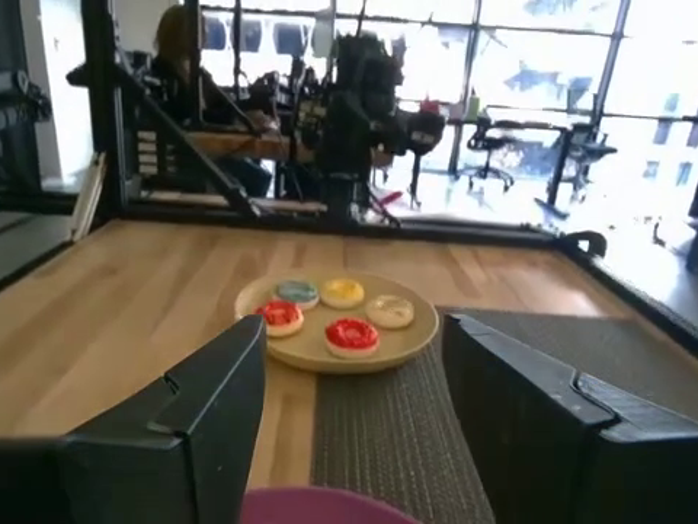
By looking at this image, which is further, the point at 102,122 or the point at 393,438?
the point at 102,122

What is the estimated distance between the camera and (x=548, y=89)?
3734 millimetres

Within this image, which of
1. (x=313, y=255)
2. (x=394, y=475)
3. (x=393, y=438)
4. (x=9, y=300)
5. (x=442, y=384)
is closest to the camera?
(x=394, y=475)

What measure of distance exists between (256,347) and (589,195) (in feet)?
14.34

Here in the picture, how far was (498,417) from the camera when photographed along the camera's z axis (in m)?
0.08

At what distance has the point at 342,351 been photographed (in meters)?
0.42

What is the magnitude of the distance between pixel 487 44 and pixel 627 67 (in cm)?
106.7

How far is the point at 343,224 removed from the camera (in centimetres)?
75.9

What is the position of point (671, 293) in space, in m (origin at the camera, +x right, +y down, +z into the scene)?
(2.113, 0.206, 3.220)

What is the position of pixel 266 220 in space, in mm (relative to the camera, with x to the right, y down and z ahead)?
(-133, -67, 756)

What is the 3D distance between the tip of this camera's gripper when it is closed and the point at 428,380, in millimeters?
319

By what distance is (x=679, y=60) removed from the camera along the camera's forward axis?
11.987ft

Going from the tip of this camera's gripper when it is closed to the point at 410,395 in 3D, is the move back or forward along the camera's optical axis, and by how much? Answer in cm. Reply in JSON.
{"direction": "forward", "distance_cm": 27.9}

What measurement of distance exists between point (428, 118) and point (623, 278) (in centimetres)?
33.5

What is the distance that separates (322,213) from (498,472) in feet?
2.33

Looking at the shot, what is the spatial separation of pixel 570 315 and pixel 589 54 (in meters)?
3.82

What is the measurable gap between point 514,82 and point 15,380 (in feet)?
13.08

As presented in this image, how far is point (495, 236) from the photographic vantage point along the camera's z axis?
78.4 centimetres

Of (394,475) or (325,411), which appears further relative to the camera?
(325,411)

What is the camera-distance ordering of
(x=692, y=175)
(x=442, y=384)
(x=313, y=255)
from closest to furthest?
(x=442, y=384), (x=313, y=255), (x=692, y=175)

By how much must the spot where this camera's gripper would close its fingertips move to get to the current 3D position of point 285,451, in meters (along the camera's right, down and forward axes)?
(-0.047, 0.109, 0.207)

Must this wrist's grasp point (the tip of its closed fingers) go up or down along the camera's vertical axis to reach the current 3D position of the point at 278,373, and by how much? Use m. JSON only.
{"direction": "down", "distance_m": 0.076}

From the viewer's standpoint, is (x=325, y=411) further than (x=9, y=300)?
No

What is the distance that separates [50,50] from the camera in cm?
327.8

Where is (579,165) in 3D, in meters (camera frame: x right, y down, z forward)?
(1.841, -0.775, 3.893)

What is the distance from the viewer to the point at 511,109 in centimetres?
379.3

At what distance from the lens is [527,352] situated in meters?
0.09
